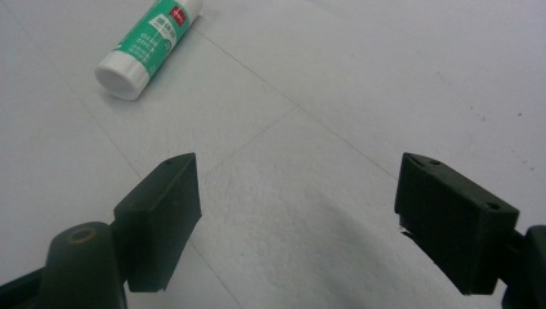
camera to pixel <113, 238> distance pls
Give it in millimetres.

62 mm.

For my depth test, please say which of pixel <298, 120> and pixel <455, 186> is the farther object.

Pixel <298, 120>.

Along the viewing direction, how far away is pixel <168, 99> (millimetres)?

172 mm.

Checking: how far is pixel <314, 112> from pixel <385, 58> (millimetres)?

71 mm.

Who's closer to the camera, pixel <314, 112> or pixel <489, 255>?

Pixel <489, 255>.

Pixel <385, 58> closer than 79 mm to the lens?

No.

